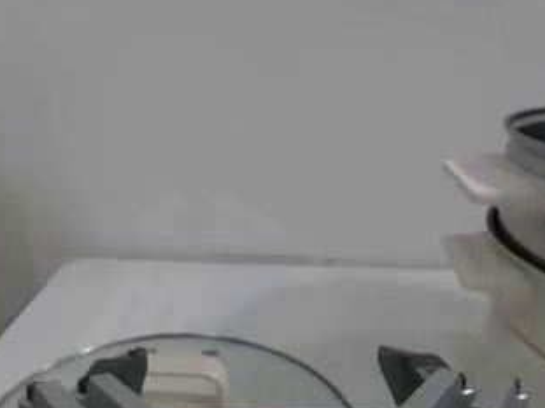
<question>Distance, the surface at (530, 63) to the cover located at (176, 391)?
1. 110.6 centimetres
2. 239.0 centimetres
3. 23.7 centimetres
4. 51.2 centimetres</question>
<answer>4. 51.2 centimetres</answer>
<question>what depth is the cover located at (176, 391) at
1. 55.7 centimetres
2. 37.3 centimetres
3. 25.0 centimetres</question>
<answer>2. 37.3 centimetres</answer>
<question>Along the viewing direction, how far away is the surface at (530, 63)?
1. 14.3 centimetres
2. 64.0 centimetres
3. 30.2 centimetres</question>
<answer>2. 64.0 centimetres</answer>
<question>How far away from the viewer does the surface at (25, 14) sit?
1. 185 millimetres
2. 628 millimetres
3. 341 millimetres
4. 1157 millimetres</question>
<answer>2. 628 millimetres</answer>
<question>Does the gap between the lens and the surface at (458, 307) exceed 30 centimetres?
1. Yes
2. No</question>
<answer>1. Yes</answer>
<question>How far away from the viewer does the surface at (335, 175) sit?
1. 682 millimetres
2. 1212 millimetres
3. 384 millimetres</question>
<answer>1. 682 millimetres</answer>
